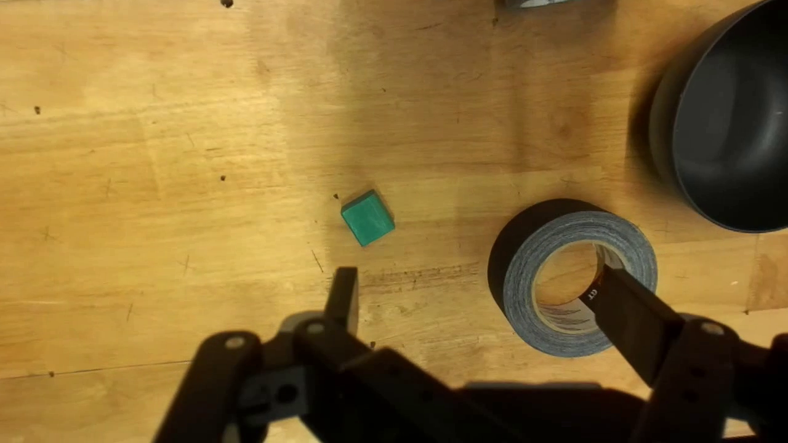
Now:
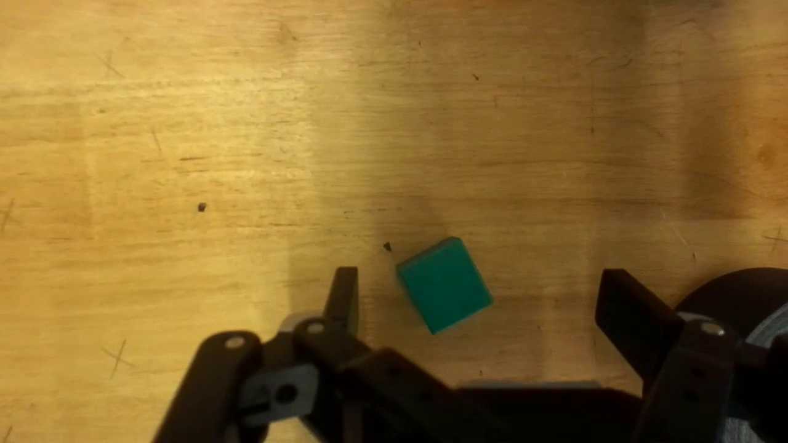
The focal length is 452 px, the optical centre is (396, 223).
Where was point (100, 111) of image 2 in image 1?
[152, 122]
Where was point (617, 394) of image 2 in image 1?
on the gripper
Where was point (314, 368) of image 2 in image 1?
on the gripper
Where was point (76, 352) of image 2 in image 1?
[161, 263]
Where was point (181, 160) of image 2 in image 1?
[206, 150]
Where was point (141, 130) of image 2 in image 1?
[180, 133]
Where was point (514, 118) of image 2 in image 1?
[409, 115]
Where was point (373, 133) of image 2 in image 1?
[322, 128]
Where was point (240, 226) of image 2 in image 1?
[247, 188]
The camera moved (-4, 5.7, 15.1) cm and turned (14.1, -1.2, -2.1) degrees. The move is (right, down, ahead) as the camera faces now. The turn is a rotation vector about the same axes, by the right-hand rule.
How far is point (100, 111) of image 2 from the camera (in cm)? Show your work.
In image 1: (152, 122)
Lens distortion: small
With the camera's turn undone = (152, 122) rotated by (-14.1, 1.2, 2.1) degrees = (172, 227)
Shift in y = 227 − 111 = 116 px
Pixels from centre = 227 − 223 = 4 px
Depth = (focal length × move down − pixels from centre × move ahead) ÷ shift = (452 × 5.7 − 4 × 15.1) ÷ 116 = (2576.4 − 60.4) ÷ 116 = 2516 ÷ 116 = 21.7 cm
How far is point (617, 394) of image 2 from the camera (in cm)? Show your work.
In image 1: it moves with the camera, so can't triangulate
Depth by eye ≈ 9.5 cm
